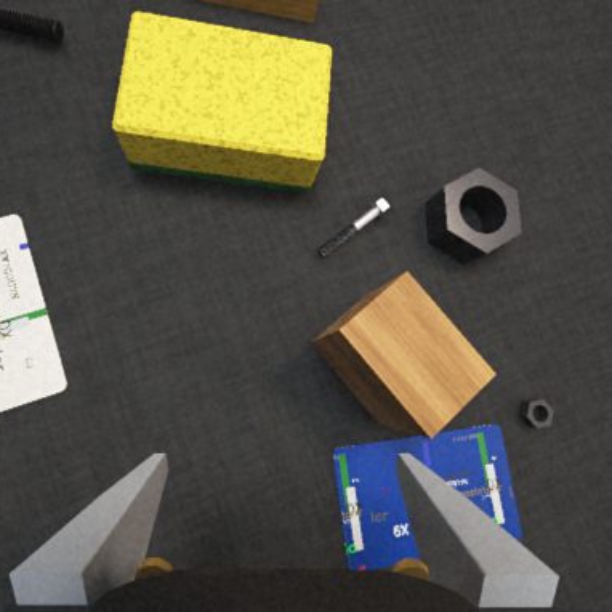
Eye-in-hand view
Question for the scene: gripper goes 20 centimetres ahead in its facing direction — is the sponge at (223, 103) still beyond it?
Answer:
Nope.
gripper to the card at (380, 495) move?? left right up down fwd back
Use cm. Round it.
Answer:
In gripper coordinates, the offset from the fingertips to the card at (380, 495) is 5 centimetres to the right, 7 centimetres down and 7 centimetres forward.
what in-plane offset gets the end effector aligned with the bolt at (354, 226) in the wrist cam view
Use cm. Round it.
Answer:
The gripper is lined up with the bolt at (354, 226) once it moves 4 centimetres to the right and 5 centimetres up.
Determine the left-right offset of the block at (404, 358) from the fingertips. Use cm. Round it.
Answer:
For the fingers to line up with the block at (404, 358), the hand should shift 5 centimetres to the right.
The surface at (564, 204) vs. the nut at (487, 207) — which is nearer the gripper?
Answer:
The hand is nearer to either the surface at (564, 204) or the nut at (487, 207), and that one is the nut at (487, 207).
Tell me the gap between the fingertips and the nut at (542, 417). Use cm. Round it.
Answer:
The gap between the jaw tips and the nut at (542, 417) is about 16 centimetres.
How deep is the bolt at (354, 226) relative to the fingertips, in the gripper's pointing direction? Use cm. Round it.
Answer:
Along the tool axis, the bolt at (354, 226) sits beyond the tool tip by 12 centimetres.
